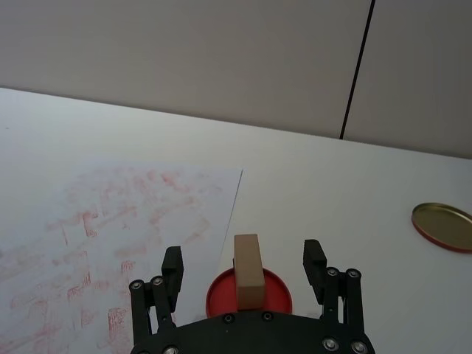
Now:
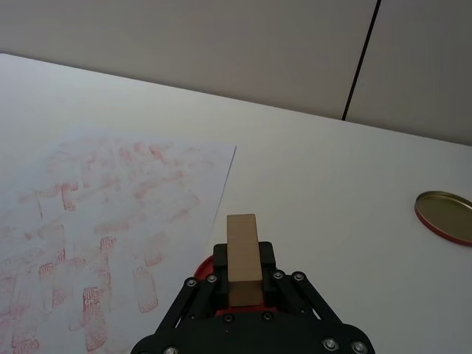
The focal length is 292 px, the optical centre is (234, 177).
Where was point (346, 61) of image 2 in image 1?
[340, 85]
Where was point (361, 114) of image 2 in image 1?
[358, 133]
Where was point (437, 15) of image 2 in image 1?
[420, 41]
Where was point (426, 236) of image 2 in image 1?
[424, 247]
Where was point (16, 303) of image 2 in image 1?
[49, 324]
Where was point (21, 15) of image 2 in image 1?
[40, 58]
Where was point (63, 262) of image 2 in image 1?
[88, 285]
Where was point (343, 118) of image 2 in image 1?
[341, 137]
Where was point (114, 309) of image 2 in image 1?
hidden
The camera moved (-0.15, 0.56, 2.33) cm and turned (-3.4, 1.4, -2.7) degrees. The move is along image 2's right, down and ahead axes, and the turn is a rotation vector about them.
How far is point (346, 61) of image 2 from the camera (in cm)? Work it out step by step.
Match in image 1: (340, 85)
Lens distortion: small
Without the rotation = (340, 85) rotated by (3.4, -1.4, 2.7) degrees = (339, 72)
Disparity in y = 72 - 61 = 11 px
Pixels from centre = 72 - 177 = -105 px
Depth = (focal length * move down - pixels from centre * move ahead) / disparity = (292 * 0.56 - (-105) * 2.33) / 11 = (163.52 - (-244.65)) / 11 = 408.17 / 11 = 37.1 cm
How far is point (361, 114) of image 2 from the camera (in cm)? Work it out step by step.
Match in image 1: (358, 133)
Lens distortion: small
Without the rotation = (358, 133) rotated by (3.4, -1.4, 2.7) degrees = (353, 121)
Disparity in x = 353 - 361 = -8 px, too small to triangulate
Depth ~ 40.2 cm
